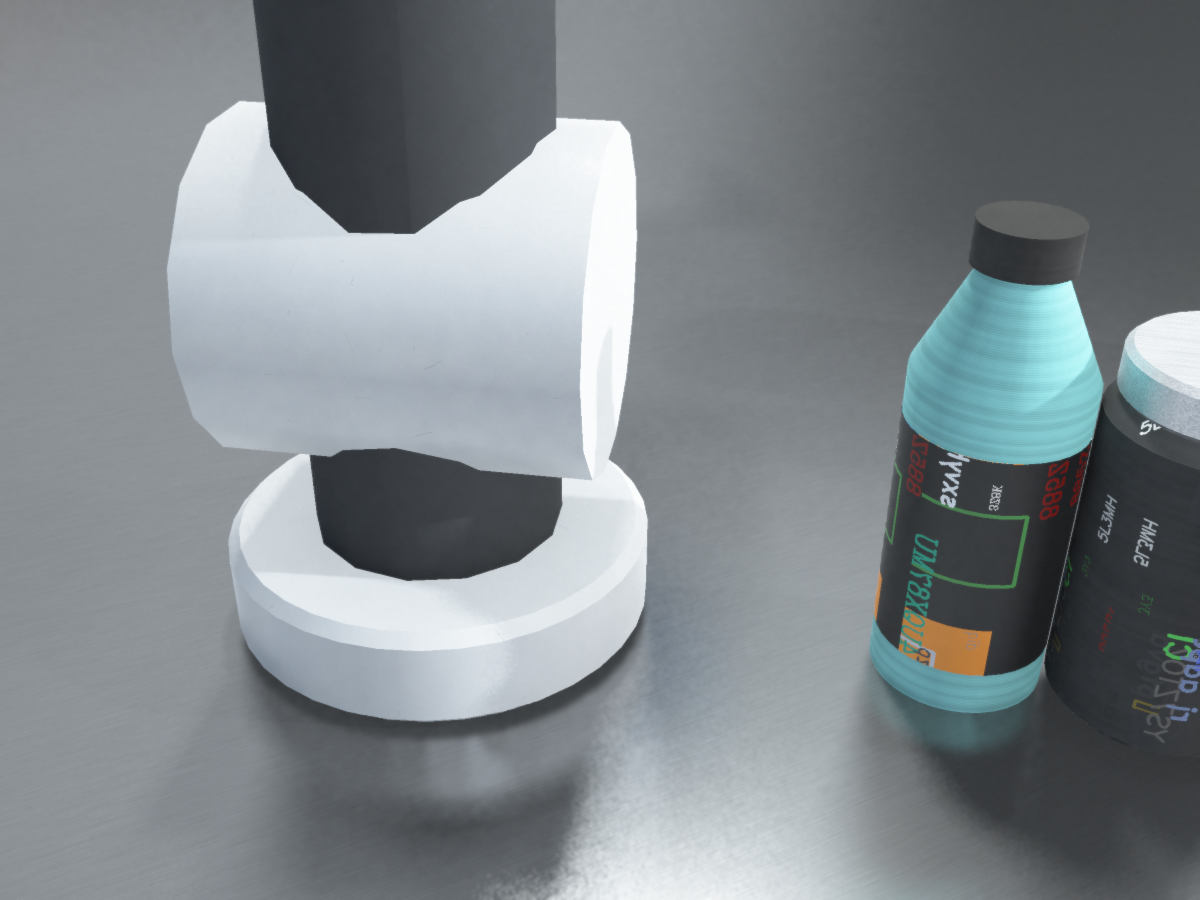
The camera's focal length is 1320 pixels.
How far off is the bottle at (989, 468) from whoever took this picture? Roughly is fine. Say it as you would aloud.
thirty-seven centimetres
Check: pixel (234, 197) nearer than 70 centimetres to camera? Yes or no?
yes
Using depth, how far is pixel (793, 598) from the bottle at (989, 468)? Roughly is fine. Say it as you would aloud.
eleven centimetres
Guess how far pixel (300, 329) is from the lens. Roughly is fine. Say it as you would aloud.
thirty-six centimetres
